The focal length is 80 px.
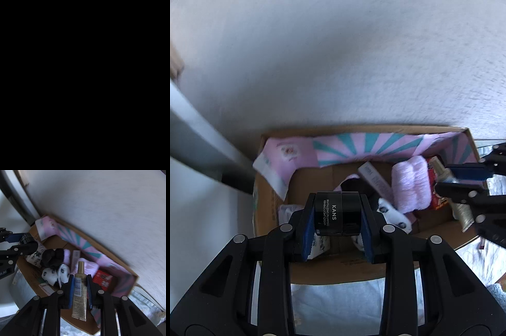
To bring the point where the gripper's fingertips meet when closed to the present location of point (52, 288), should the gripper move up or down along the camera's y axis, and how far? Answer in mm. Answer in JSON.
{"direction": "down", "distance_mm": 49}

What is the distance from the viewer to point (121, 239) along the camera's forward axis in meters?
0.11

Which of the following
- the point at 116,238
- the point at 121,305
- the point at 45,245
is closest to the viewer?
the point at 121,305

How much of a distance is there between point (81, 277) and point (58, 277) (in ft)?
0.31

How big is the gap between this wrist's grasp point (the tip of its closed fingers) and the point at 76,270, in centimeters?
5.0

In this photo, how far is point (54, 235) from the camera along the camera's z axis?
0.836ft

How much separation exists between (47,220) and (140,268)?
0.27 metres

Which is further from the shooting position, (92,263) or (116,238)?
(92,263)

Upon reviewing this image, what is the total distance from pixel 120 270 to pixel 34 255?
0.22 m

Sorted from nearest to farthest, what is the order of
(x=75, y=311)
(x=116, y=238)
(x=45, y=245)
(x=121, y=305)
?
(x=121, y=305) → (x=75, y=311) → (x=116, y=238) → (x=45, y=245)

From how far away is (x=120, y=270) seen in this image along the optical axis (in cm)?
15.0

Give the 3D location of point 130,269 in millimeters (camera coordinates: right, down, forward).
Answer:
(94, 32, 131)

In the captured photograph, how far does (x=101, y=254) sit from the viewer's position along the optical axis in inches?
5.92

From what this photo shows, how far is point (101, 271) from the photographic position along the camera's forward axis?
180 mm

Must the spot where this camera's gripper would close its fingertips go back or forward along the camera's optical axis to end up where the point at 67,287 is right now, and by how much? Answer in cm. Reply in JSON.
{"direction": "back", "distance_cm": 5.5}

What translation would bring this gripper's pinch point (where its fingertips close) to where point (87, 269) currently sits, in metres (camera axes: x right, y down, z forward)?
(0.013, -0.006, 0.037)

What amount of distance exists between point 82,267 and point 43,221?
18.8 cm

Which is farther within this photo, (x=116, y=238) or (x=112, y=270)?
(x=112, y=270)

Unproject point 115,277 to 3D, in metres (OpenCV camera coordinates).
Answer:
(0.083, 0.062, 0.180)

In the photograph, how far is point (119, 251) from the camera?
13.5 cm

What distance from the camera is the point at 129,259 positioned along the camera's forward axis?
130 millimetres

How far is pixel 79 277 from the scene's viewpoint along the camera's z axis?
0.10 meters

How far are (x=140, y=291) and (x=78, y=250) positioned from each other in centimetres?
23.0

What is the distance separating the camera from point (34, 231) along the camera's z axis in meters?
0.21

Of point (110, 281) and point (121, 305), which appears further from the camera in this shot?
point (110, 281)

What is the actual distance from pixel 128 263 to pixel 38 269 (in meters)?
0.24

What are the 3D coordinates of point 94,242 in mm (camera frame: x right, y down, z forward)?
(22, -20, 152)
